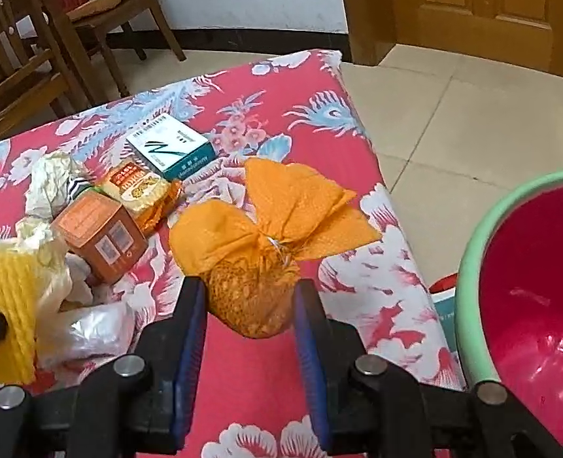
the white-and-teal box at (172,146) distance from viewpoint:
33.5 centimeters
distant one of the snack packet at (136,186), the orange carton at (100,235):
the snack packet
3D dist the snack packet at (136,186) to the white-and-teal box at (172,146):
5.2 centimeters
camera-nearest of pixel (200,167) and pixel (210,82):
pixel (200,167)
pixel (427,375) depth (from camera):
18.8 centimeters
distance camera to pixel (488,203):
92.3 centimeters
